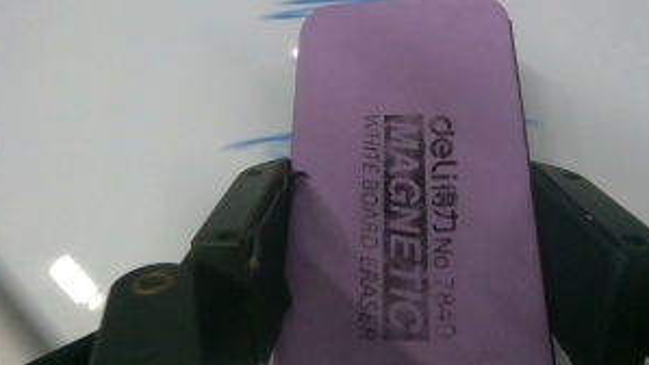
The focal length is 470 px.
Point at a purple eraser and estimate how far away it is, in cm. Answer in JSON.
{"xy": [413, 353], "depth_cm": 7.7}
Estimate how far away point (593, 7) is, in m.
0.146
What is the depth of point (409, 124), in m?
0.089
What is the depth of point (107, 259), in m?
0.129
